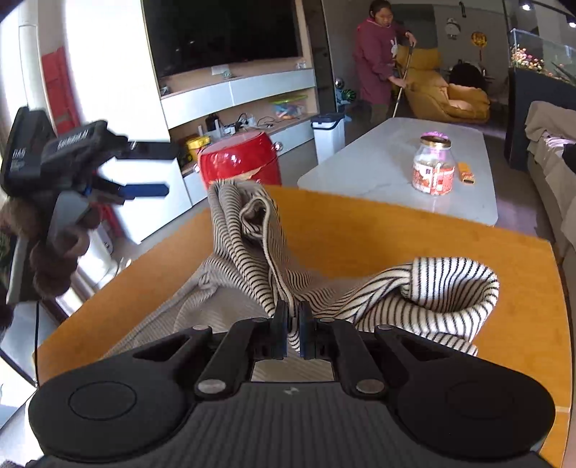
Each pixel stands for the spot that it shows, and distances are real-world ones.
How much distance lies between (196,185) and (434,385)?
6.014ft

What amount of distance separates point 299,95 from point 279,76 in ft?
1.491

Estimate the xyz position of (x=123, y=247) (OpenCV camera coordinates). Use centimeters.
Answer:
(-109.3, 1.4, 150.8)

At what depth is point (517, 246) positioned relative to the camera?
0.911 feet

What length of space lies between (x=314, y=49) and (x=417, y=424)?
309.8cm

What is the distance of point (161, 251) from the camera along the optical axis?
0.400 metres

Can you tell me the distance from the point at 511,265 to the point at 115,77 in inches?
69.48

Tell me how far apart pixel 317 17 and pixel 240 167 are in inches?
106.70

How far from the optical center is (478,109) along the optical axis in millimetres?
1647

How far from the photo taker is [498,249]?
11.09 inches

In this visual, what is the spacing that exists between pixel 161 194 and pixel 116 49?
147.9 centimetres

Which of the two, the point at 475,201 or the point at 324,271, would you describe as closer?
the point at 324,271

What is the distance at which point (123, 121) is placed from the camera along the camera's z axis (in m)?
1.193

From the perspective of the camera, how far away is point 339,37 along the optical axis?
8.442 ft

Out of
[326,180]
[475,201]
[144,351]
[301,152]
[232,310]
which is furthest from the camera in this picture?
[301,152]

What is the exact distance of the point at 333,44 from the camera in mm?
2528

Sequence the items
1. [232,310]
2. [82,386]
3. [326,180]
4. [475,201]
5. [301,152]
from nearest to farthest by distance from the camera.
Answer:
[82,386]
[232,310]
[475,201]
[326,180]
[301,152]

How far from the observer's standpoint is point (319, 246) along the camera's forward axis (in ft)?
1.153

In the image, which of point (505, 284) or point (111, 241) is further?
point (111, 241)

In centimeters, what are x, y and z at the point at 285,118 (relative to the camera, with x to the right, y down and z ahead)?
(-5.7, -125.4, 246.3)

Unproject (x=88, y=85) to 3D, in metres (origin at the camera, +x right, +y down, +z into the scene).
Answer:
(-1.111, -0.875, 0.954)

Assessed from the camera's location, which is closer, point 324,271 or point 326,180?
point 324,271

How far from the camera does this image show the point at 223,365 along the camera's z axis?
0.066 meters
